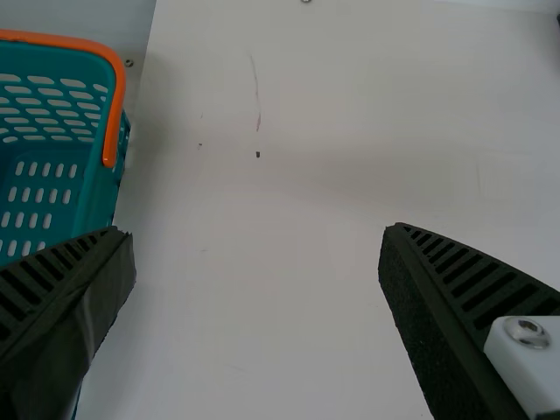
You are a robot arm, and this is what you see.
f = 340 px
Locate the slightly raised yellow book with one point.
No slightly raised yellow book in view
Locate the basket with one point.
column 116, row 105
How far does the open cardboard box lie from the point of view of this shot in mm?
No open cardboard box in this image
